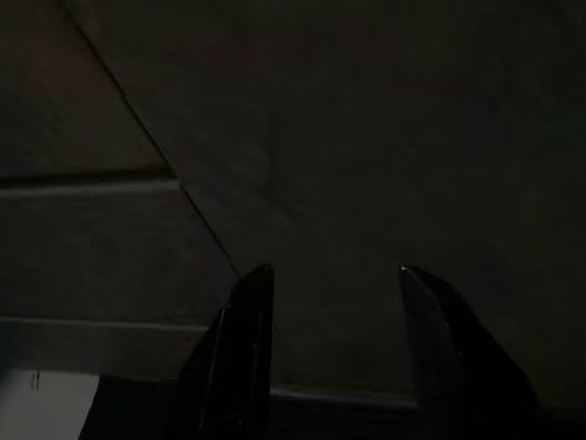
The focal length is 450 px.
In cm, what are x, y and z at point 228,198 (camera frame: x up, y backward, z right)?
(1.6, -31.7, -4.6)

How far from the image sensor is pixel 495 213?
0.279 m

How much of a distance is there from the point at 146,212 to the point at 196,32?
0.592ft

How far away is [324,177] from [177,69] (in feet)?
0.354

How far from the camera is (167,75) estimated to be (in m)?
0.229

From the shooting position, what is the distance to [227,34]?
0.199 metres

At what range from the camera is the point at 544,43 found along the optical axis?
176 millimetres

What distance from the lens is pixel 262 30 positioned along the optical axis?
19.3 centimetres

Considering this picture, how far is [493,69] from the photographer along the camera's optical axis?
190 mm

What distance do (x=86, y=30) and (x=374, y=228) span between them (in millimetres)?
211

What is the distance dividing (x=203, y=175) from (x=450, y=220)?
0.548ft

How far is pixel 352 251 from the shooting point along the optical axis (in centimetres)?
34.4

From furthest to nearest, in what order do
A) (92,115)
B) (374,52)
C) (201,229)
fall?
(201,229) > (92,115) > (374,52)

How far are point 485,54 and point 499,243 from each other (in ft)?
0.519

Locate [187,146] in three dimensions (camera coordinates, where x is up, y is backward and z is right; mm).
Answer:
(46, -278, -66)

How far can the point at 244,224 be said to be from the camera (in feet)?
1.117

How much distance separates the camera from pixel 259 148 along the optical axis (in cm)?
26.8

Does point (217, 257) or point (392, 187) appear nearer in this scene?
point (392, 187)

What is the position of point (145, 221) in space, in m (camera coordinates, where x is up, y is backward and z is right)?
(-0.001, -0.358, -0.119)

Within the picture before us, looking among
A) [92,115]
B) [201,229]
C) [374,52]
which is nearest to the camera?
[374,52]

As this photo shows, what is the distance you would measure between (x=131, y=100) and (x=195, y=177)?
0.230 feet

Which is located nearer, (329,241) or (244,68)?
(244,68)

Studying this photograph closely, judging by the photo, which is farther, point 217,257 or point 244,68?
point 217,257
